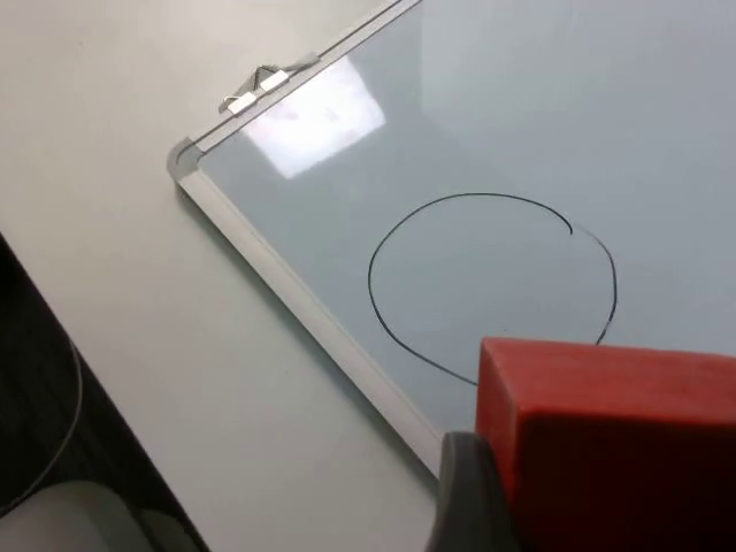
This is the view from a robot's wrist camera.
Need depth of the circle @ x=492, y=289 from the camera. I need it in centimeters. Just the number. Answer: 38.7
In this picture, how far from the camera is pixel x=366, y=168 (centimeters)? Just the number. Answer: 43.2
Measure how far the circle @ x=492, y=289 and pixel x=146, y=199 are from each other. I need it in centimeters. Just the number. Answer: 22.3
